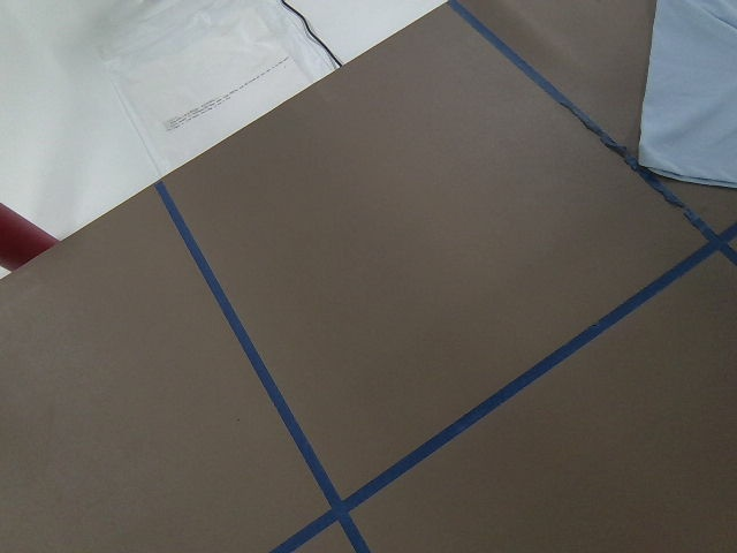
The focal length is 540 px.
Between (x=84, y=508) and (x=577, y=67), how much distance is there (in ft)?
2.12

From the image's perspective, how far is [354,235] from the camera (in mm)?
535

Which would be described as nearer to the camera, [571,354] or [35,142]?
[571,354]

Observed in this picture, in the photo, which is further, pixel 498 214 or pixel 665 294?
pixel 498 214

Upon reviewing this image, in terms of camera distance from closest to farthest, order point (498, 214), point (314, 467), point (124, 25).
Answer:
point (314, 467)
point (498, 214)
point (124, 25)

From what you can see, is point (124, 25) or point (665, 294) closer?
point (665, 294)

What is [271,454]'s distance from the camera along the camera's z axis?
0.47 meters

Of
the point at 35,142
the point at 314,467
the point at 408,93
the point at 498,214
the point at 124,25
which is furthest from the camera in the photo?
the point at 124,25

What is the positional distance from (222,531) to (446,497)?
0.619 ft

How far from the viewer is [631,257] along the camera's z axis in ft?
1.57

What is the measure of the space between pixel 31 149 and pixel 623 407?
0.85 metres

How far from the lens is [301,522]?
440 millimetres

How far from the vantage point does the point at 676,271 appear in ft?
1.54

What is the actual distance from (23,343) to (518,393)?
49.2cm

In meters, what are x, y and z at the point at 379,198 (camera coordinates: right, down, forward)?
(0.011, -0.083, 0.547)

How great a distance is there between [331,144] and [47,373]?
1.217 ft

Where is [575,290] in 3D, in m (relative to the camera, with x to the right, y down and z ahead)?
(0.183, 0.010, 0.477)

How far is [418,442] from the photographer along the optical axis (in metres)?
0.45

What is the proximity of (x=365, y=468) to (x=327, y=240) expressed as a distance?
0.722ft

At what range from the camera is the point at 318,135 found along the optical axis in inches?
23.24

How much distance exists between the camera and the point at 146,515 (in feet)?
1.52

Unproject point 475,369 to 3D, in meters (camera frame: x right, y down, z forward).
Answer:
(0.092, 0.078, 0.465)

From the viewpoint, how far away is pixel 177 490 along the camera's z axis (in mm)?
467
